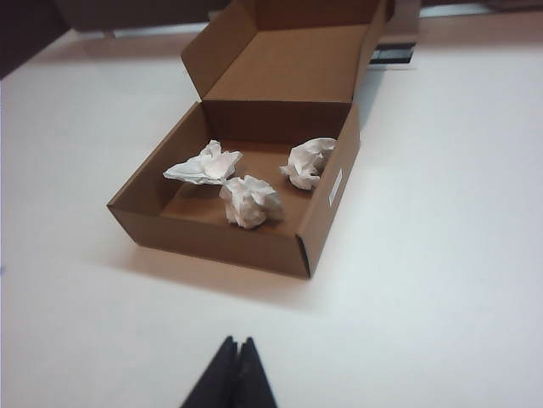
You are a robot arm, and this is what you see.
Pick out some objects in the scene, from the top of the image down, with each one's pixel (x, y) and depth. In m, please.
- brown cardboard box: [270, 77]; 0.474 m
- crumpled white paper: [306, 161]; 0.404 m
- crumpled white paper: [211, 166]; 0.439 m
- crumpled white paper: [250, 201]; 0.360 m

